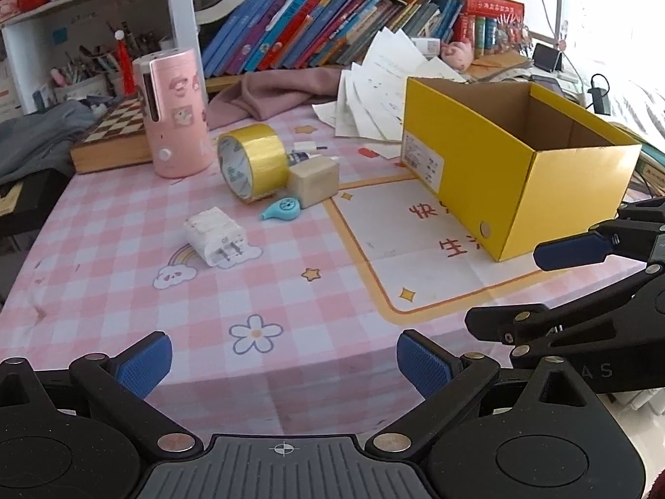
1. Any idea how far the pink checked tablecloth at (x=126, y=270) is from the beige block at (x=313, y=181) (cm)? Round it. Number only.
21
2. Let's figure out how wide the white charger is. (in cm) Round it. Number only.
5
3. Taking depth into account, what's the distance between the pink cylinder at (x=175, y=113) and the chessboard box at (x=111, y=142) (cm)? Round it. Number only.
14
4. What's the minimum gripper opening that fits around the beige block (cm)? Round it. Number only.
6
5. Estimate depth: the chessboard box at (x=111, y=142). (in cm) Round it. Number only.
49
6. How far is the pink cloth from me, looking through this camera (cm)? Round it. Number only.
64
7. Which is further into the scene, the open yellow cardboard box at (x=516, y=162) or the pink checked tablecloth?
pink checked tablecloth
